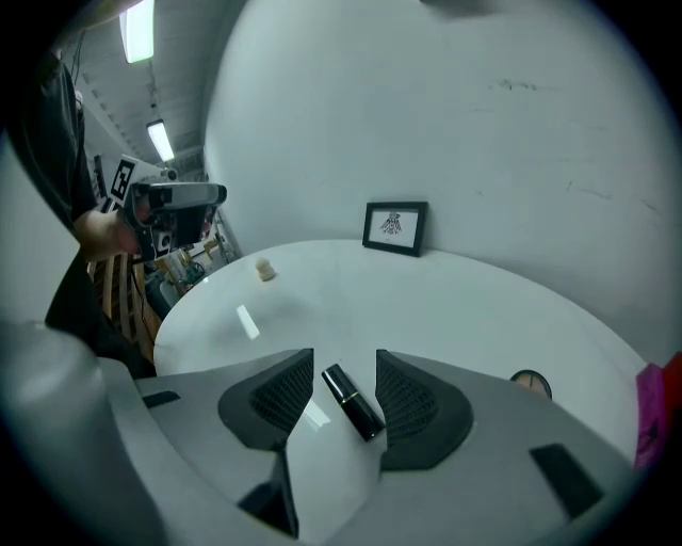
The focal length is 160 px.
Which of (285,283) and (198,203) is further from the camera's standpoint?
(285,283)

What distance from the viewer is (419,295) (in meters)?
0.230

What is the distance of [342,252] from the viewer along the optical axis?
42.1 cm

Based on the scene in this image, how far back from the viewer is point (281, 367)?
7.4cm

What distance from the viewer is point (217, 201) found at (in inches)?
6.43

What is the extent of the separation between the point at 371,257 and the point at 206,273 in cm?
483.5

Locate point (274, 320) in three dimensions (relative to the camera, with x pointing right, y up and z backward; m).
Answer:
(-0.111, -0.079, -0.252)

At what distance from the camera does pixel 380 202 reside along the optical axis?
1.190 feet

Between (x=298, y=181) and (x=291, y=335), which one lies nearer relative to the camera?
(x=291, y=335)

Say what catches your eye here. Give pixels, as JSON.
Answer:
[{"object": "black lipstick", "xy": [352, 403]}]

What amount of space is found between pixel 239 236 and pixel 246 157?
150.0 centimetres

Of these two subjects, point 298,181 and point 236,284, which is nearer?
point 236,284

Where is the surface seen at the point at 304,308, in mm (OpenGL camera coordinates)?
(-62, -59, -262)

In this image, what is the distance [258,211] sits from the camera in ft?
3.328

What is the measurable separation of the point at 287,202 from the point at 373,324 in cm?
68.3

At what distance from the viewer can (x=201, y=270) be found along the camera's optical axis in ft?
11.439

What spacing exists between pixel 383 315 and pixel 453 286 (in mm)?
128

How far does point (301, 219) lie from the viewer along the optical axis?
670 mm
